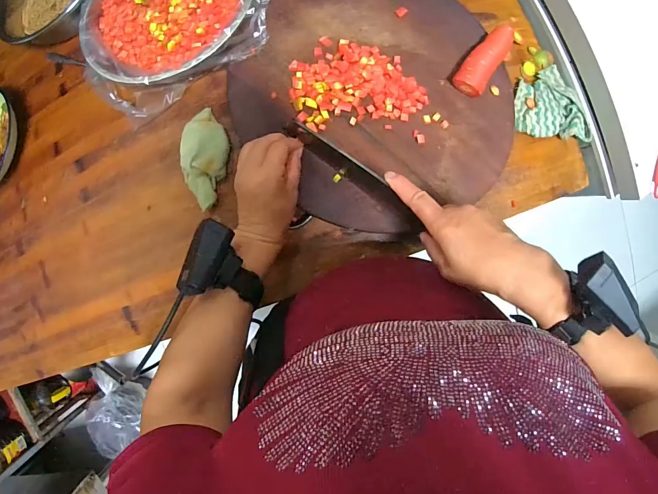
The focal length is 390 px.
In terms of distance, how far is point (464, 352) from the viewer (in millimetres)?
201

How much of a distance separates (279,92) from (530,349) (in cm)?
36.8

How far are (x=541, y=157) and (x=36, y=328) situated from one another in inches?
31.40

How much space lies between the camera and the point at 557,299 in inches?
10.71

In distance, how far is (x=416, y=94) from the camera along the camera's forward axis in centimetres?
41.2

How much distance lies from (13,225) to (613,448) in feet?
2.41

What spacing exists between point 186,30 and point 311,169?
0.23m

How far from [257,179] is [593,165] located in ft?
1.59

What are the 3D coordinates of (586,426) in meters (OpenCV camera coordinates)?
(0.137, 0.092, 0.155)

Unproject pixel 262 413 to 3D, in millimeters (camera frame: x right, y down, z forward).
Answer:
(-35, 88, 192)

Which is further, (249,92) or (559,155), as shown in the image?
(559,155)

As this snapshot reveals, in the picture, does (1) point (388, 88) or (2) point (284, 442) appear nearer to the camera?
(2) point (284, 442)

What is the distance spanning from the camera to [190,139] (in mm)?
431

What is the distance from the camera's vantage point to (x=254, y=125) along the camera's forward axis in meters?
0.43

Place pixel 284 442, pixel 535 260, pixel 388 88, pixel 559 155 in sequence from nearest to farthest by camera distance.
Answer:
pixel 284 442 < pixel 535 260 < pixel 388 88 < pixel 559 155

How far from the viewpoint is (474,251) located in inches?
12.04

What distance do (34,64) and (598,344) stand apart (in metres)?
0.81

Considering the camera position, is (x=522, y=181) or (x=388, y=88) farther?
(x=522, y=181)

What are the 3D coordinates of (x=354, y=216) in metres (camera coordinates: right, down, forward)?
(0.028, -0.035, 0.439)

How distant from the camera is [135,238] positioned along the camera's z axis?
0.47 m

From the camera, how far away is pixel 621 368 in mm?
244

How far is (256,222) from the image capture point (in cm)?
38.7

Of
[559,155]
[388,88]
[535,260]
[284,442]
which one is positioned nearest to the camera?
[284,442]
